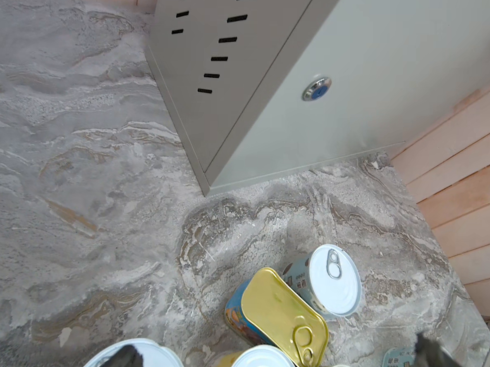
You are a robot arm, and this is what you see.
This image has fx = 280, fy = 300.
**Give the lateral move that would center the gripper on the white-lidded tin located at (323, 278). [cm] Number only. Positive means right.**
5.5

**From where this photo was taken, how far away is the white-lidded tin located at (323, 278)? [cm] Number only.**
30.4

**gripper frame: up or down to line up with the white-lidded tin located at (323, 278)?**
down

